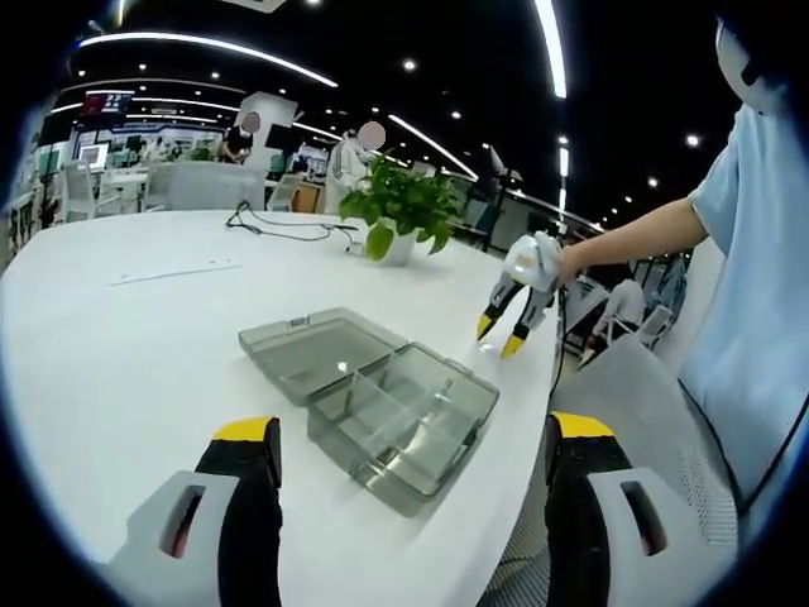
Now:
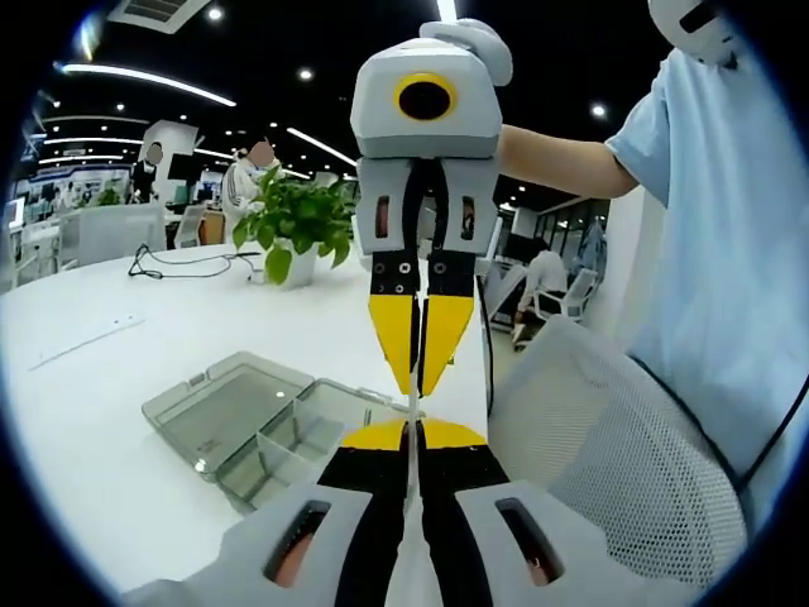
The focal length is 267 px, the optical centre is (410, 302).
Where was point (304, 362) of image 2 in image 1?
[399, 327]
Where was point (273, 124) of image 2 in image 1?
[375, 109]
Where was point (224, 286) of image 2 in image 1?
[322, 251]
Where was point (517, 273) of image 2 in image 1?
[598, 295]
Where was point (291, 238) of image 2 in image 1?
[395, 219]
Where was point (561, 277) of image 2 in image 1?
[639, 309]
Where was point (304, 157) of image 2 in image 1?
[403, 145]
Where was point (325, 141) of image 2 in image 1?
[426, 132]
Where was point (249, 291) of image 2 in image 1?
[347, 260]
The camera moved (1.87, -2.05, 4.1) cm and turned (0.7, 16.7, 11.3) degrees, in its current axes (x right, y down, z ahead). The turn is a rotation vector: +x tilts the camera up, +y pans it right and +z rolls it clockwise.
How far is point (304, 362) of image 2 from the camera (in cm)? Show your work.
Match in image 1: (399, 327)
Lens distortion: too large to triangulate
Estimated depth ≈ 34.7 cm
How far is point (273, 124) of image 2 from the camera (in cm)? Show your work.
Match in image 1: (375, 109)
Lens distortion: too large to triangulate
Estimated depth ≈ 364.4 cm
